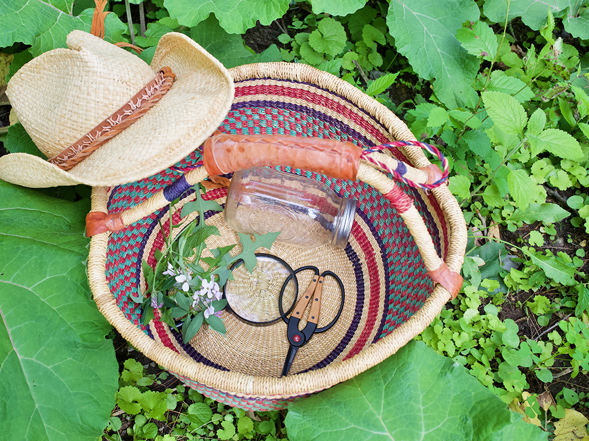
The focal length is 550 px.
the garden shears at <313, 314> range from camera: 76.0cm
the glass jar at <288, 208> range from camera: 76.3cm
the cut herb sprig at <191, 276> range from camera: 69.5cm
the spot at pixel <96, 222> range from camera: 61.7cm
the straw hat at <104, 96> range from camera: 56.1cm
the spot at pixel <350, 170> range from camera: 55.5cm
